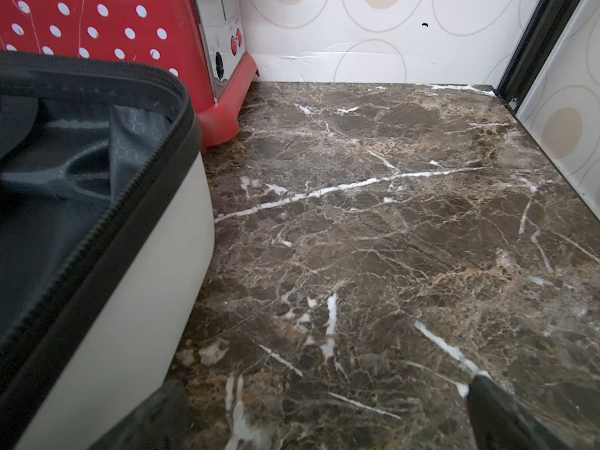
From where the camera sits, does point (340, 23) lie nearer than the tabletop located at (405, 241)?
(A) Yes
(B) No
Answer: B
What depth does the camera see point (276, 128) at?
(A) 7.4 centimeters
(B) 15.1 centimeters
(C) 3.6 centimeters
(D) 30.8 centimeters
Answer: D
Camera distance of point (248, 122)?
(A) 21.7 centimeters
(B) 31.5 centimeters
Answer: B
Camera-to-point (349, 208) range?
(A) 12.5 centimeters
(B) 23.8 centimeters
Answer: B
